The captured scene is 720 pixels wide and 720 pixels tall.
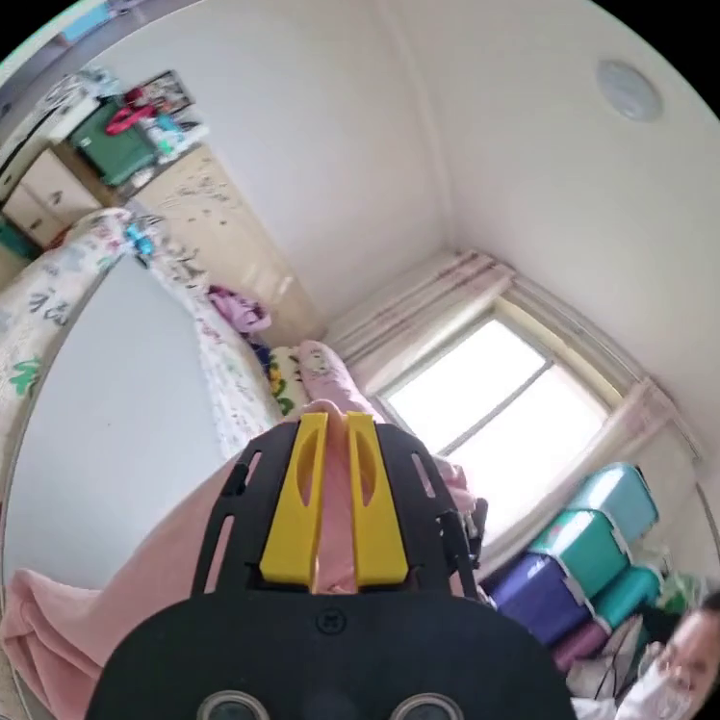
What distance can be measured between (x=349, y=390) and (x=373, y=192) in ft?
5.389

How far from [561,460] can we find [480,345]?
1.201 metres

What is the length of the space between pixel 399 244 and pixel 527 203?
46.92 inches

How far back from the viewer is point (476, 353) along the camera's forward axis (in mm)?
2305

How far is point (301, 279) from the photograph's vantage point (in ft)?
7.034

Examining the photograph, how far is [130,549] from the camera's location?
0.184 metres

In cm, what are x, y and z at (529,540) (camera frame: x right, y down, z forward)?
(95.2, 92.0, 107.2)

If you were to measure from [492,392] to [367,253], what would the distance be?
1587 mm

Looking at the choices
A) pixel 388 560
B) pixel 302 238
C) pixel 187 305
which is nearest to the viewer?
pixel 388 560

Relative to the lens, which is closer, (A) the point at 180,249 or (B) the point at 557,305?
(A) the point at 180,249

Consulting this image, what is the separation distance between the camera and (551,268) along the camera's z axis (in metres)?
1.928

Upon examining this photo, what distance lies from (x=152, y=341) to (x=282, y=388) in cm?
95.2

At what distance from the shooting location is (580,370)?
1.877 metres

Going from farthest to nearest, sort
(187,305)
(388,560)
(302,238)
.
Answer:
(302,238), (187,305), (388,560)

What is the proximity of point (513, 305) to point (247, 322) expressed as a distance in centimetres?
222.9

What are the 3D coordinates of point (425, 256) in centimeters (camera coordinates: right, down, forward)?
(69.1, -109.5, 272.2)

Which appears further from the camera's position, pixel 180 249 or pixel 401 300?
pixel 401 300

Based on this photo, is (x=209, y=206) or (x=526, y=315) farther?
(x=526, y=315)

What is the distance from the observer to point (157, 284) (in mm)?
877

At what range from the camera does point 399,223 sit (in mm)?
2329

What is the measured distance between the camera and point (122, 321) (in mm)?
510

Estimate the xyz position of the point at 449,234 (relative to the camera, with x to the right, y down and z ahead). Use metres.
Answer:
(0.949, -1.360, 2.685)

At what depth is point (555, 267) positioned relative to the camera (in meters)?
1.873
